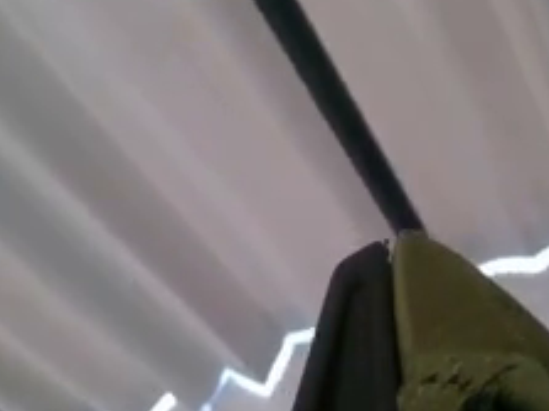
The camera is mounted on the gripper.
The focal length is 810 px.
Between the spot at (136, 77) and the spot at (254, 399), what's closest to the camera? spot at (136, 77)
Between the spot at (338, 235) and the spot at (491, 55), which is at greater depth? spot at (338, 235)
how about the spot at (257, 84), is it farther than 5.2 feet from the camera no
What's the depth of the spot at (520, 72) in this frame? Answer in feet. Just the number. 4.2
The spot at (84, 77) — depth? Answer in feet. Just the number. 4.2
